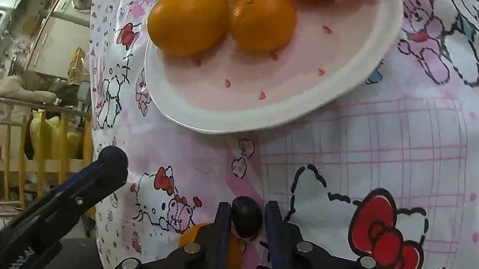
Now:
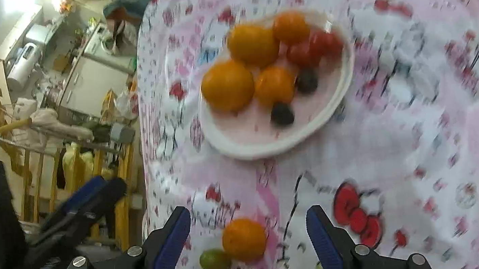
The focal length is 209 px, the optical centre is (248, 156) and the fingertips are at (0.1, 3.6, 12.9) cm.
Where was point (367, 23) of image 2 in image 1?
out of view
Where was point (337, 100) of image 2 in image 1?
[377, 50]
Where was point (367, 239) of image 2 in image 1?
out of view
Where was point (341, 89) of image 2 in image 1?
[382, 33]
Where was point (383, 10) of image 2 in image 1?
out of view
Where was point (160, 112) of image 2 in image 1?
[105, 64]
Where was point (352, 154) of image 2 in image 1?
[395, 144]
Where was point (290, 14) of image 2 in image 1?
out of view
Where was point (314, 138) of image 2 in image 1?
[329, 107]
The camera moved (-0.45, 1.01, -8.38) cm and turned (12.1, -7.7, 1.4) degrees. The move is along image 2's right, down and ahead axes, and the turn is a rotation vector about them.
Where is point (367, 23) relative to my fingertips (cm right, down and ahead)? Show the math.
Same point in image 1: out of view, so can't triangulate
Estimated depth ~ 15.3 cm
Right of the camera ~ 12.0 cm
Down from the camera ~ -13.4 cm
Offset = (right, down, depth) - fingertips = (12.0, -13.4, 15.3) - (0.1, 3.6, 12.9) = (11.9, -17.0, 2.4) cm
If I closed now, would that point be between the fingertips? no
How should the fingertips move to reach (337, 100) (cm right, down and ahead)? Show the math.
Same point in image 1: (377, 50)
Lens distortion: too large to triangulate
Estimated depth ~ 15.3 cm
Right of the camera ~ 7.2 cm
Down from the camera ~ -4.5 cm
Offset = (right, down, depth) - fingertips = (7.2, -4.5, 15.3) - (0.1, 3.6, 12.9) = (7.1, -8.1, 2.4) cm
If I closed now, would that point be between the fingertips? no
